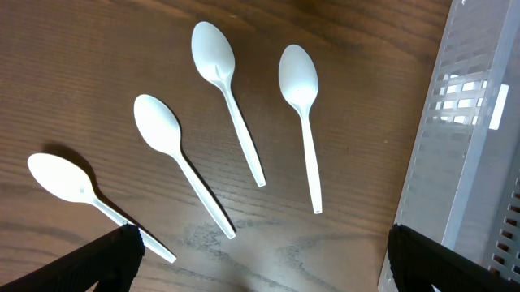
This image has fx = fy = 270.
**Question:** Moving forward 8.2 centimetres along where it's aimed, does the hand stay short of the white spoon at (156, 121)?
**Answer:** yes

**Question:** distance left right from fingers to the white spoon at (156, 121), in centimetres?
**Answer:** left by 10.2

